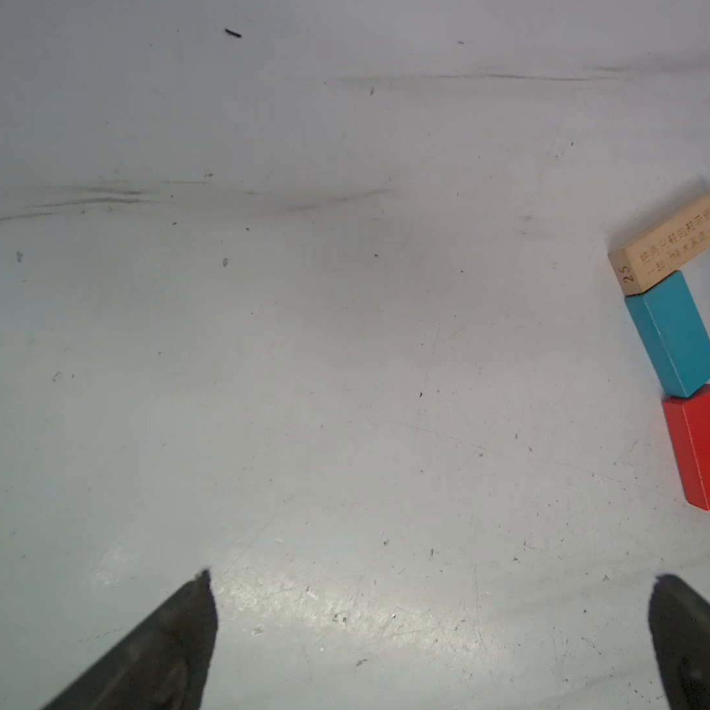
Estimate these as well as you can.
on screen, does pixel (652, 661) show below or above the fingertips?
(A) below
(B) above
(A) below
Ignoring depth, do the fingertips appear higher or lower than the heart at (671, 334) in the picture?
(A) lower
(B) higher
(A) lower
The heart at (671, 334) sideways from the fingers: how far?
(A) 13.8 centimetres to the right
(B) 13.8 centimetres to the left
(A) 13.8 centimetres to the right
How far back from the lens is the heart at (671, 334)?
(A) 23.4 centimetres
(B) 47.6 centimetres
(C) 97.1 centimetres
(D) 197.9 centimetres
(A) 23.4 centimetres
